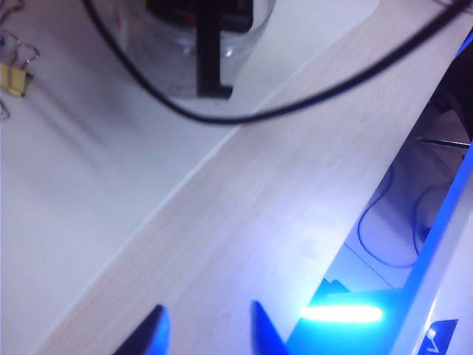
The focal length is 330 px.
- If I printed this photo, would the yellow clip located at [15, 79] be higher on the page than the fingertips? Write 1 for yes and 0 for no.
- 1
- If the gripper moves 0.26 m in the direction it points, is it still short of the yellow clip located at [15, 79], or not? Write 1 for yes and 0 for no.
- 0
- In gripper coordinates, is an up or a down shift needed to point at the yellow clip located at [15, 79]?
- up
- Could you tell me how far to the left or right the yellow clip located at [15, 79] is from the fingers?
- 13 cm left
